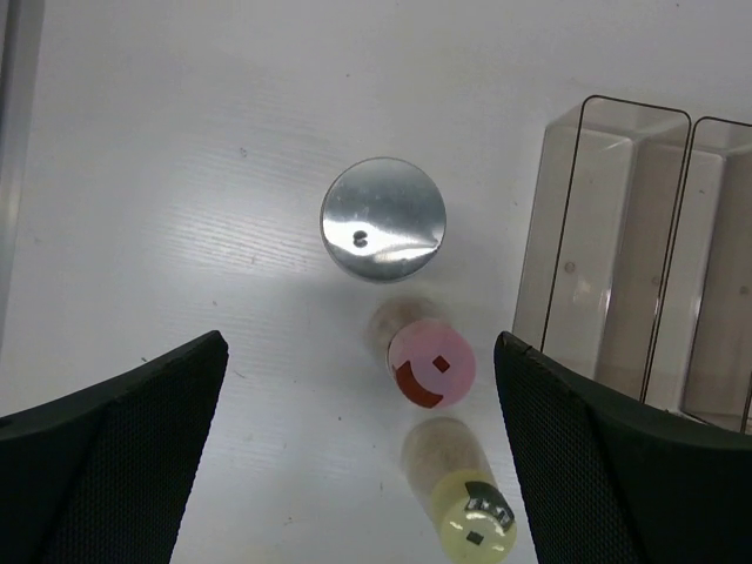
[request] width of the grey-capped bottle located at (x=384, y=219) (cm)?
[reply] Approx. 5.8 cm.
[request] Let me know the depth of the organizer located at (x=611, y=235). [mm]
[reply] Approx. 375 mm.
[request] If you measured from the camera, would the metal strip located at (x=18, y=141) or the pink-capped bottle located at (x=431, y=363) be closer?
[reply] The pink-capped bottle.
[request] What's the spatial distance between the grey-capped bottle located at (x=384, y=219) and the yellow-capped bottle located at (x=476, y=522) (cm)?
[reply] Approx. 18.7 cm.
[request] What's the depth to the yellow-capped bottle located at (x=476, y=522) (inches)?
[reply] Approx. 10.6 in.
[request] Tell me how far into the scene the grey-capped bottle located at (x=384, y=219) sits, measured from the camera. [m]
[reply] Approx. 0.211 m.
